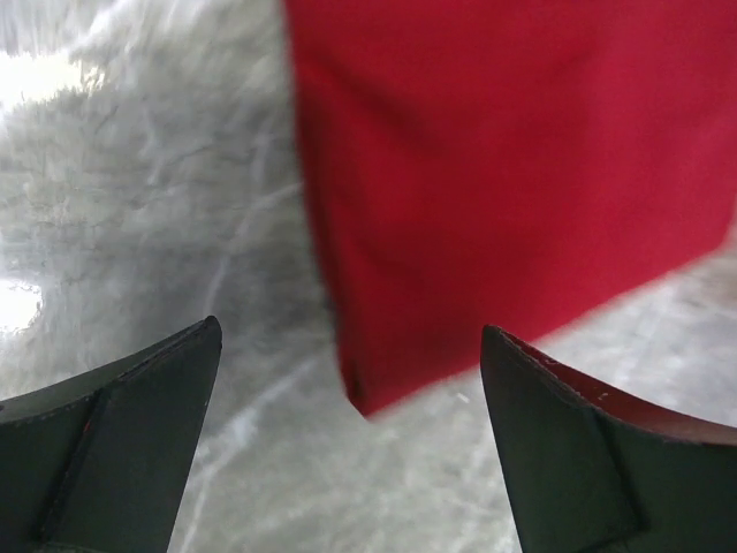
(1) is the spot at x=323, y=144 behind the spot at x=308, y=401 depth-wise
A. Yes
B. No
Solution: B
(2) Is the spot at x=365, y=237 more remote from the camera than the spot at x=303, y=65?
A. No
B. Yes
Solution: B
(3) Is the spot at x=580, y=111 farther from the camera than the spot at x=381, y=216, or is it the other way around?
A. the spot at x=580, y=111
B. the spot at x=381, y=216
Solution: A
(4) Determine whether the spot at x=651, y=520 is positioned at a distance of less than 2.8 centimetres from the camera.
A. Yes
B. No
Solution: B
